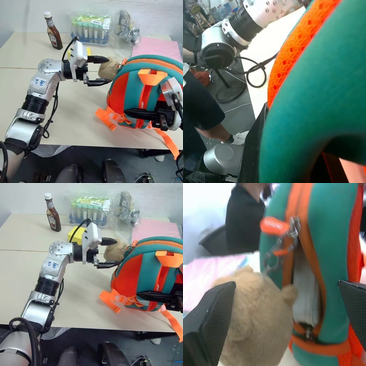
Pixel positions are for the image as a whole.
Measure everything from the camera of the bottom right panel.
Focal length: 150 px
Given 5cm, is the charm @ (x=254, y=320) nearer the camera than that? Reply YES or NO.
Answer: NO
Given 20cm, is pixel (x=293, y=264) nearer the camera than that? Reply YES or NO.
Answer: YES
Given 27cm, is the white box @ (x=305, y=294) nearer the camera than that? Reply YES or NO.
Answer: YES
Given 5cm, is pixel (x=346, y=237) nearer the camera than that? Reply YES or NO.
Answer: NO
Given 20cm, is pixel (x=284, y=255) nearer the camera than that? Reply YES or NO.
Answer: YES
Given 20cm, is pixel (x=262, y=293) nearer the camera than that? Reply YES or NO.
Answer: YES
